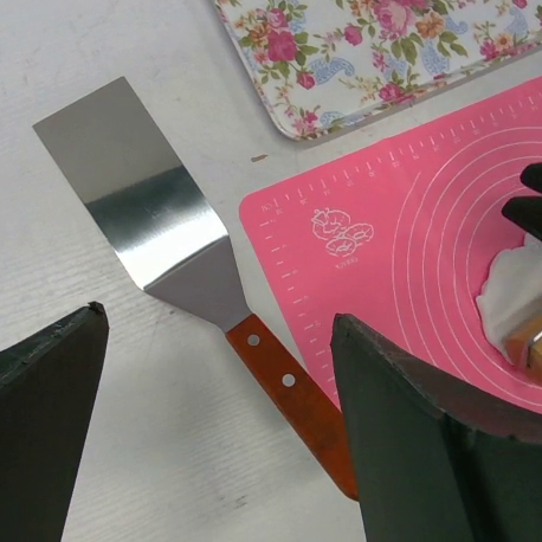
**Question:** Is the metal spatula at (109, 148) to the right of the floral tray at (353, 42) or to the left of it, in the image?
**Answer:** left

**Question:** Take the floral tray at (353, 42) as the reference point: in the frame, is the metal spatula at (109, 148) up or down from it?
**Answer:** down

